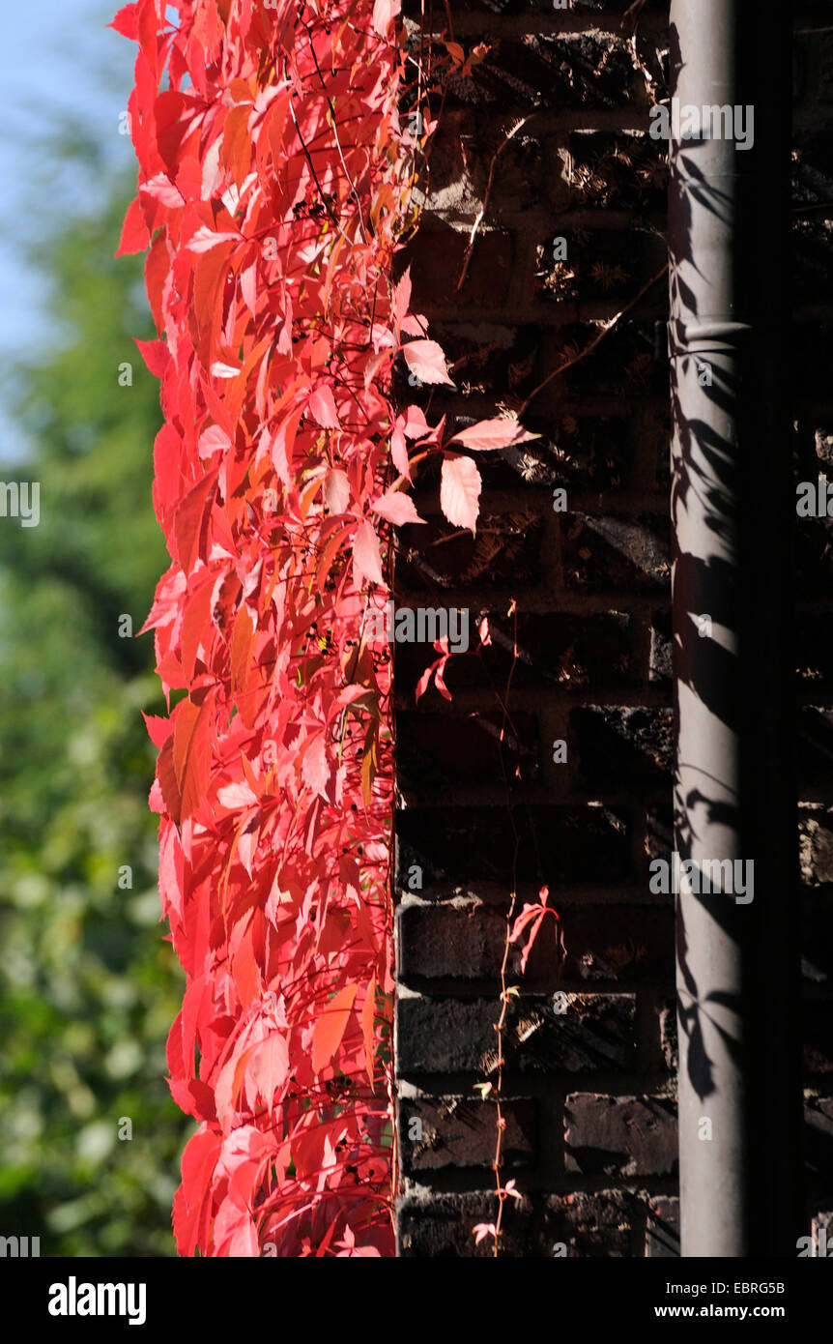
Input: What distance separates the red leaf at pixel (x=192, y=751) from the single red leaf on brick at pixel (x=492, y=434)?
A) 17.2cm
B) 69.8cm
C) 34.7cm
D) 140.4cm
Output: C
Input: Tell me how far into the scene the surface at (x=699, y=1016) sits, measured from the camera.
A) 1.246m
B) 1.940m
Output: A
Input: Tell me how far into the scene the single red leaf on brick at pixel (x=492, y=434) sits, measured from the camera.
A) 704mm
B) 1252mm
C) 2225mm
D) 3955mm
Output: B
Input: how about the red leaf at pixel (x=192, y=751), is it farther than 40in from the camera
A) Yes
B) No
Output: A
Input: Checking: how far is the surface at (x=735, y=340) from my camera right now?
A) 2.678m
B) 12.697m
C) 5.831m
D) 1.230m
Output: D
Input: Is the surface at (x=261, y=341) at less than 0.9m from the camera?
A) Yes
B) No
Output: B
